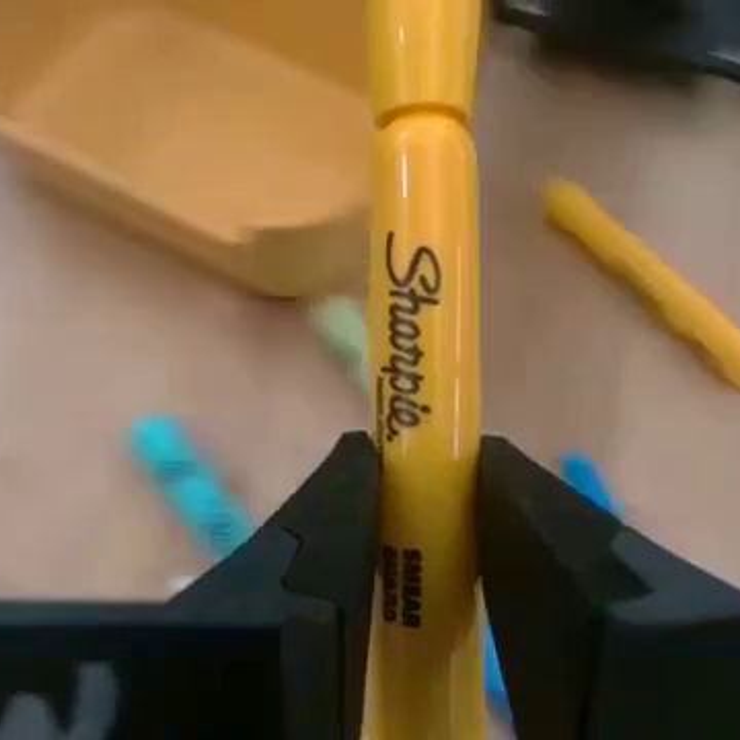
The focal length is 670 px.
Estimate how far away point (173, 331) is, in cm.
28.1
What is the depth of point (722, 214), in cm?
32.3
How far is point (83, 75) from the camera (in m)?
0.327
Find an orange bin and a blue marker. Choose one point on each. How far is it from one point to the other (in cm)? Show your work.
Orange bin: at (171, 105), depth ≈ 32.5 cm
Blue marker: at (181, 473), depth ≈ 24.2 cm
Offset in the image plane ≈ 16.8 cm
Depth offset = 32.5 - 24.2 = 8.3 cm
Total distance = sqrt(offset in the image plane^2 + depth offset^2) = sqrt(16.8^2 + 8.3^2) = 18.7 cm
